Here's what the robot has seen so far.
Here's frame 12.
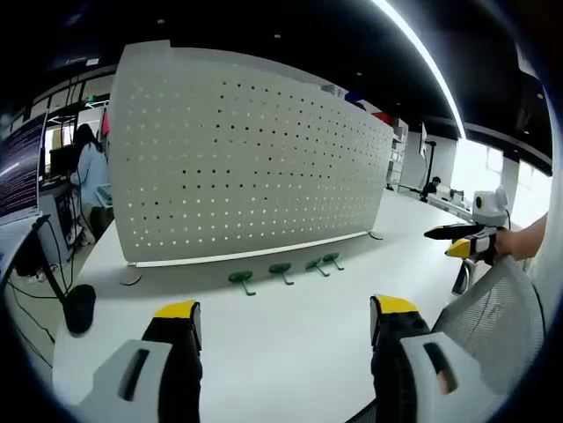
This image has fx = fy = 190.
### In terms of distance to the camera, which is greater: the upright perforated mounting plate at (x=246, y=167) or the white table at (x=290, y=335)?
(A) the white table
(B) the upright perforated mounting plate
B

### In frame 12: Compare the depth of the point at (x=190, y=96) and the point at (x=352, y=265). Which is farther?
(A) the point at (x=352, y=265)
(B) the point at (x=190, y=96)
A

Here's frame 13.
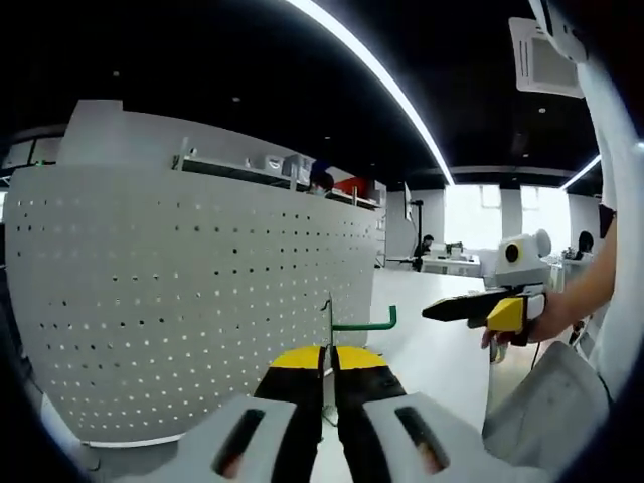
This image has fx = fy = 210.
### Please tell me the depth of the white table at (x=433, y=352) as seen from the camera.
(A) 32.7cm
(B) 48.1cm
B

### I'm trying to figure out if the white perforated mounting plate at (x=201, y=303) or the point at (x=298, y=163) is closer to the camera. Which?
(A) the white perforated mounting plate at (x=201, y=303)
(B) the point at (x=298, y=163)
A

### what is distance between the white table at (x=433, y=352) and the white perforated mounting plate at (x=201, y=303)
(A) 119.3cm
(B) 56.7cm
B

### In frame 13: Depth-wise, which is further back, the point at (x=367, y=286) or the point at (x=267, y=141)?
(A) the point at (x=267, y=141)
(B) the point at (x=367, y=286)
A

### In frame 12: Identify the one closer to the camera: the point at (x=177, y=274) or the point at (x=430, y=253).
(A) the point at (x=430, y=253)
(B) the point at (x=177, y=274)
B

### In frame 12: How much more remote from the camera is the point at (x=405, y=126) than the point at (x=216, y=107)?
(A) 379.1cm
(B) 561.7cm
A

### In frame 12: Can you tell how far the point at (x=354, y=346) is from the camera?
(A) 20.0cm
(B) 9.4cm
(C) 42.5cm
A

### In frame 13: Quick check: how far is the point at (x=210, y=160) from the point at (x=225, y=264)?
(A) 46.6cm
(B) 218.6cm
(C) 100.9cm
B

